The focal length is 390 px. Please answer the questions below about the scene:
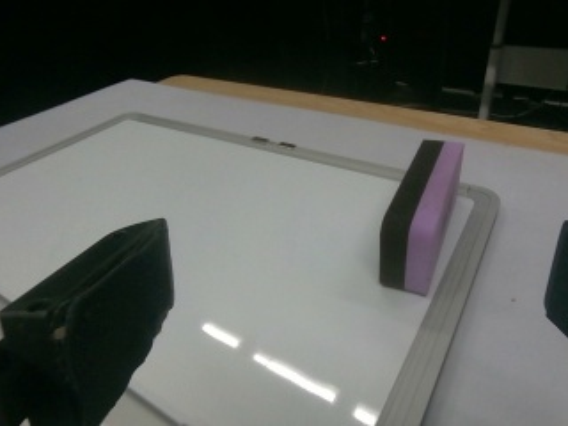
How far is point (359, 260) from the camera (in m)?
0.25

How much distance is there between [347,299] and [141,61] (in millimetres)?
876

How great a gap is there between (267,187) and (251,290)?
115 millimetres

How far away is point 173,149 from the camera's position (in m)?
0.41

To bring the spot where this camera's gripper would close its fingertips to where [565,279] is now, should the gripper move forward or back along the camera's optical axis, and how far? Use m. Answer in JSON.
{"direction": "back", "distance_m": 0.034}

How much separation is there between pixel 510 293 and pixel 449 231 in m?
0.06

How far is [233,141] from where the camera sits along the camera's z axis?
410 mm

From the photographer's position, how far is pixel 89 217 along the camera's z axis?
0.33 metres

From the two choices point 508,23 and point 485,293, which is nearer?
point 485,293

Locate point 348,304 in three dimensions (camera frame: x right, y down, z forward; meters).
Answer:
(0.038, 0.053, 0.223)

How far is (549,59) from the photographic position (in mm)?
1397

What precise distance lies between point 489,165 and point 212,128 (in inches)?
12.15

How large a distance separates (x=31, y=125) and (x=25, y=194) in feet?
0.75

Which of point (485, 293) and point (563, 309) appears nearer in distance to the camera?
point (563, 309)

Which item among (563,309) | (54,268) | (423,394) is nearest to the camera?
(563,309)

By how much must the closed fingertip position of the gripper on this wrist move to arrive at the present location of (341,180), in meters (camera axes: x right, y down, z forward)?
(0.031, -0.035, 0.216)

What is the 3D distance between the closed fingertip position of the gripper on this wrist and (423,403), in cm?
10.9

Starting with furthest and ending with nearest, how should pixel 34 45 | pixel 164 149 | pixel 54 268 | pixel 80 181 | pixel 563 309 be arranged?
pixel 34 45 → pixel 164 149 → pixel 80 181 → pixel 54 268 → pixel 563 309

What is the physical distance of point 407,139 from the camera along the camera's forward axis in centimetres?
39.7

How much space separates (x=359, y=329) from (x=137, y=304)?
0.16 metres

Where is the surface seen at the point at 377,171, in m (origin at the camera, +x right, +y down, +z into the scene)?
(0.082, -0.037, 0.332)

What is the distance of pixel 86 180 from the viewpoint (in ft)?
1.26

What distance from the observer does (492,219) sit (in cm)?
26.2

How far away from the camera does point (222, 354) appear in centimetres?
20.9

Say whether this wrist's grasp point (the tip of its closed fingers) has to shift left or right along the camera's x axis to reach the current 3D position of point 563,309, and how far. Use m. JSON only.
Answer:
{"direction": "right", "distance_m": 0.041}

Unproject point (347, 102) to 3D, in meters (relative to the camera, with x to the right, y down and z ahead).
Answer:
(0.092, -0.160, 0.551)

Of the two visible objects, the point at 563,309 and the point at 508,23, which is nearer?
the point at 563,309
